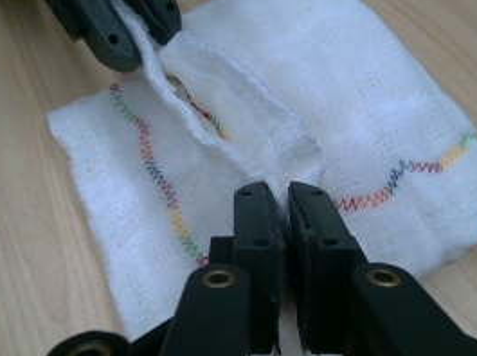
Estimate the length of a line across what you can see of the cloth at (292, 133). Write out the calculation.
Real span ≈ 14.0 cm
Edge pixels: (75, 181), (451, 98)
Apparent span = √((451 − 75)² + (181 − 98)²) = 385 px
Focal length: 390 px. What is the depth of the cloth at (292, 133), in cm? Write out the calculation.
Depth = focal length × real span / apparent span = 390 × 14.0 / 385 = 14.2 cm
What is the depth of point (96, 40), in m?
0.13
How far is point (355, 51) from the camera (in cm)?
14.5
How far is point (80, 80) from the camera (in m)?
0.18
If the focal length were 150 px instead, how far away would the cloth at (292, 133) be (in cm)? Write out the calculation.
Depth = focal length × real span / apparent span = 150 × 14.0 / 385 = 5.5 cm
